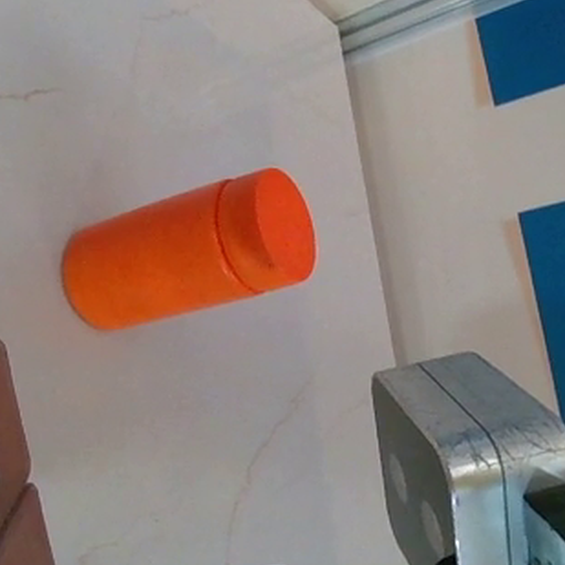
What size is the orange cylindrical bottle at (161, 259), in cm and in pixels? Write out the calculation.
Real span ≈ 11.7 cm
Endpoints: (64, 287), (309, 218)
Span in pixels = √((309 − 64)² + (287 − 218)²) = 255 px
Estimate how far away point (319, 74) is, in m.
0.671
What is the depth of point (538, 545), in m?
0.111
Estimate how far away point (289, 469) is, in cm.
46.9
